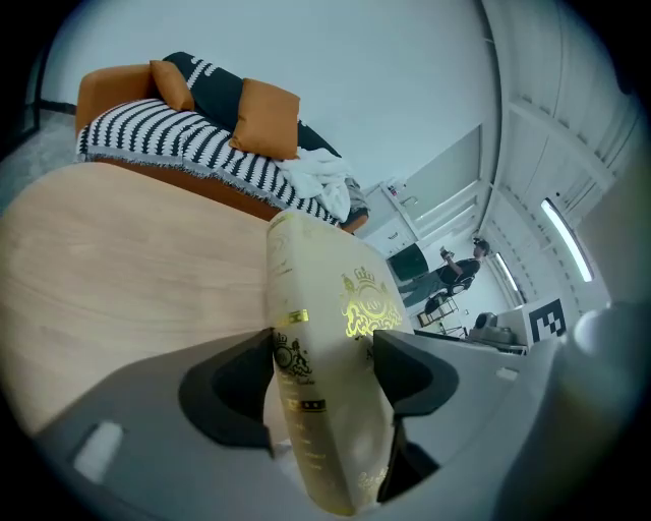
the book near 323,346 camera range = 3.0 in
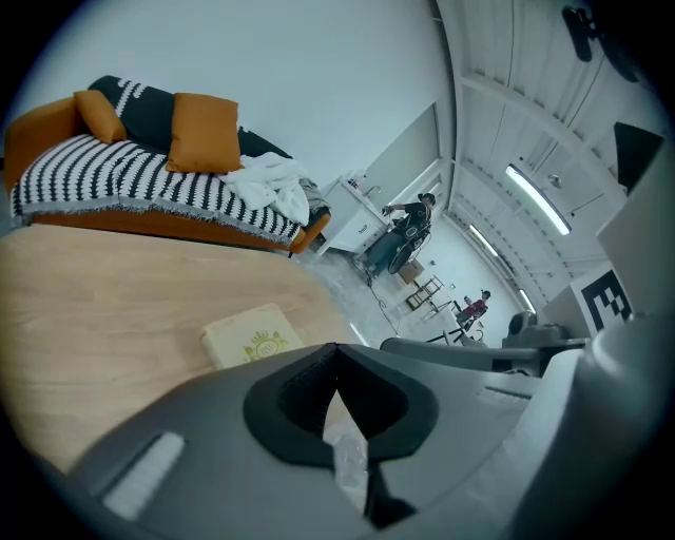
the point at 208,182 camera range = 23.1 in
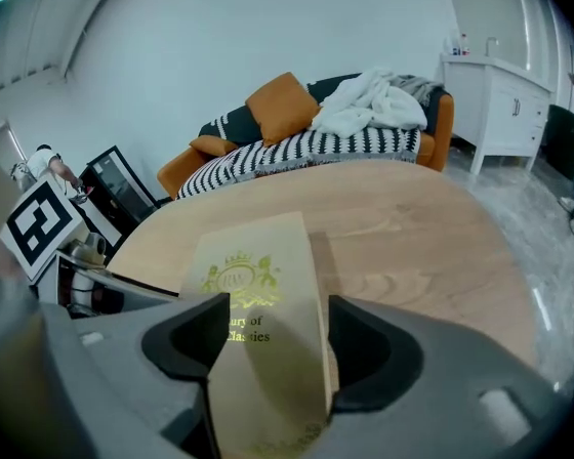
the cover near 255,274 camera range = 5.5 in
